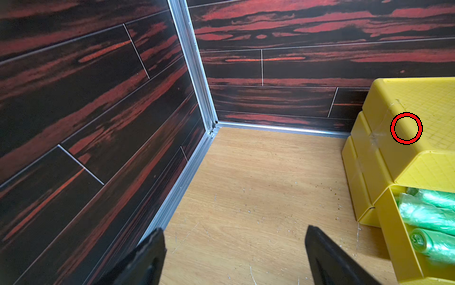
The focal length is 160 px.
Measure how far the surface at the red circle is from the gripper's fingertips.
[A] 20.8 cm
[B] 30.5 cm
[B] 30.5 cm
